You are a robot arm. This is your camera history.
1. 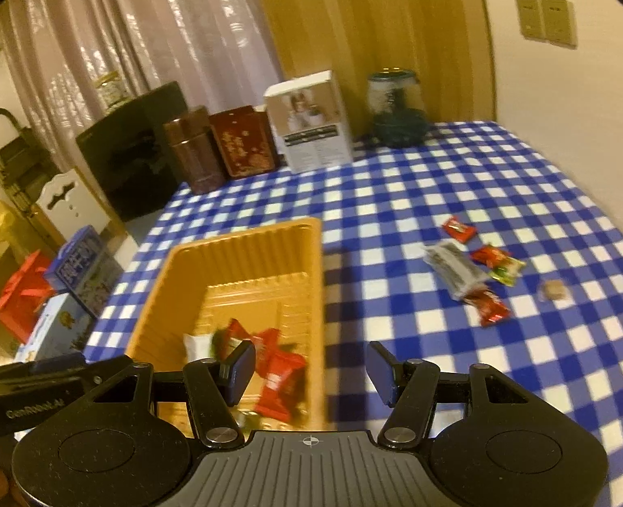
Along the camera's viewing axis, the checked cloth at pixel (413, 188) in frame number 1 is 48.2 centimetres out.
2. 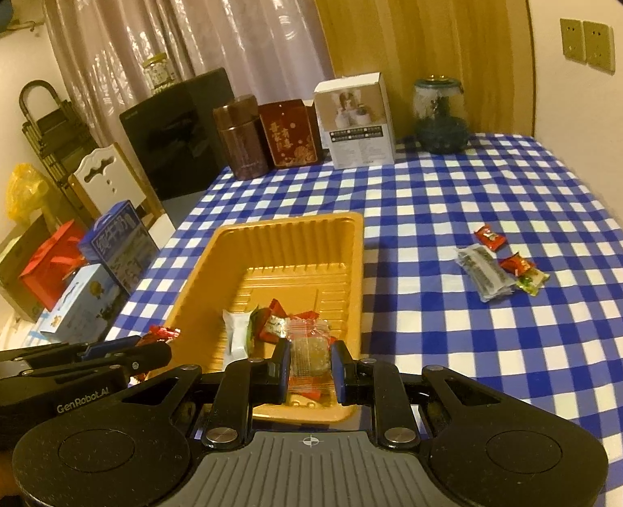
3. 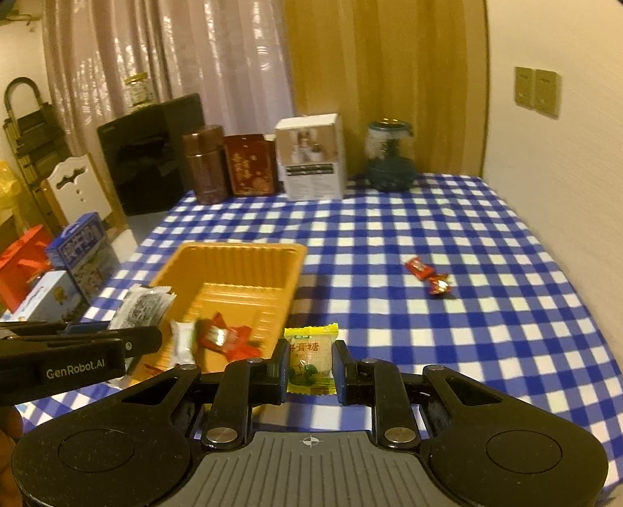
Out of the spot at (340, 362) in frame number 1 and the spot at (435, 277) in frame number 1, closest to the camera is the spot at (340, 362) in frame number 1.
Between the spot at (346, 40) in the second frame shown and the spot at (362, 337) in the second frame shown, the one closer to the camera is the spot at (362, 337) in the second frame shown.
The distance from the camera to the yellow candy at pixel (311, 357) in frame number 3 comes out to 13.4 centimetres.
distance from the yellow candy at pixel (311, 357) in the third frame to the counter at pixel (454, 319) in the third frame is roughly 30.7 centimetres
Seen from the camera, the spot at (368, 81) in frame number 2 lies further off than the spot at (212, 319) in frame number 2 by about 15.1 centimetres.
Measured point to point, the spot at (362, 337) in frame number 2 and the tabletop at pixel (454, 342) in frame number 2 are 10.0 centimetres apart.
